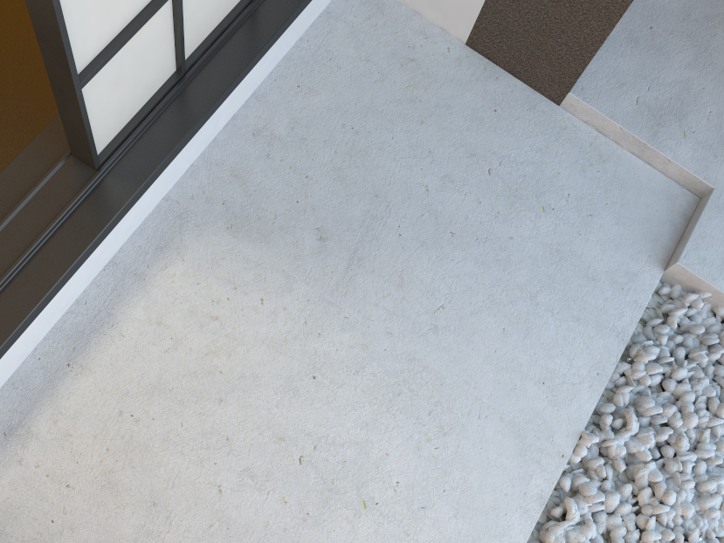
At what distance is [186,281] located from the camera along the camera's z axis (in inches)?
70.3

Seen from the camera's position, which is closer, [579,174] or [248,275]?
[248,275]

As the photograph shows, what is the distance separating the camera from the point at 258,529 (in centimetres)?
159

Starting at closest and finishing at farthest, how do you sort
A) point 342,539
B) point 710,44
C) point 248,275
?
point 342,539 → point 248,275 → point 710,44

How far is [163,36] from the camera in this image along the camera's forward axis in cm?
167

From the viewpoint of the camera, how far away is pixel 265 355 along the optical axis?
5.74 ft

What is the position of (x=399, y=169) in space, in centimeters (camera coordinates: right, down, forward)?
(10, -26, 202)

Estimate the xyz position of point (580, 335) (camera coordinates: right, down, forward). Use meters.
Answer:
(0.55, 0.16, 1.92)

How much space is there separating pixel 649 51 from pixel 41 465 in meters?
1.92

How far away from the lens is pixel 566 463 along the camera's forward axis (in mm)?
1779

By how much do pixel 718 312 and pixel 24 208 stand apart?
67.1 inches

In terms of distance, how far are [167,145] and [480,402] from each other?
0.92 m

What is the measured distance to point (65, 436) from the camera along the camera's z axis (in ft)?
5.24

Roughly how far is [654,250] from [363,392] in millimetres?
900

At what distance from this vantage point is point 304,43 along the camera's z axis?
83.4 inches

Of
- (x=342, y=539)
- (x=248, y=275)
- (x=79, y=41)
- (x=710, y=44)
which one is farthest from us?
(x=710, y=44)

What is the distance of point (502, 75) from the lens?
2204mm

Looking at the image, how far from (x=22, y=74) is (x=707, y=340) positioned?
5.80ft

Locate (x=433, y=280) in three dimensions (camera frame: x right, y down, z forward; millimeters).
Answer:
(176, 24, 1907)

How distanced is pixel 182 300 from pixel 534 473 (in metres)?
0.91

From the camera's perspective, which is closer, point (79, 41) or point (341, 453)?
point (79, 41)

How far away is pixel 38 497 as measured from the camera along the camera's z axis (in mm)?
1537

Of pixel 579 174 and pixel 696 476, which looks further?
pixel 579 174
